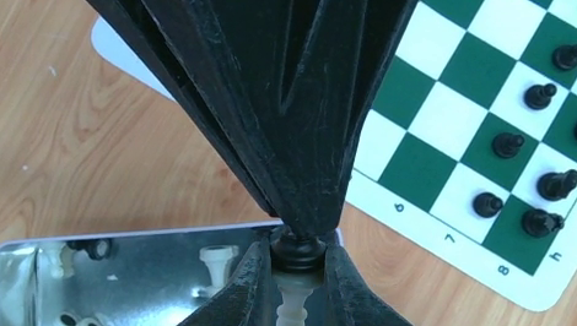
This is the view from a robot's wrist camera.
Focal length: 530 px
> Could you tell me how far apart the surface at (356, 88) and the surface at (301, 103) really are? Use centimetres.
Approx. 1.9 cm
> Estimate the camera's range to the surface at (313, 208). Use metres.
Approx. 0.123 m
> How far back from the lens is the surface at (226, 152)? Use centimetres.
Approx. 12.4 cm
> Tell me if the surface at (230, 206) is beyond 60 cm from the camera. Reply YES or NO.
NO
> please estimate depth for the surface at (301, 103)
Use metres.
Approx. 0.112 m
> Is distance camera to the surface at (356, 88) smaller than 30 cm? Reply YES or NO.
YES
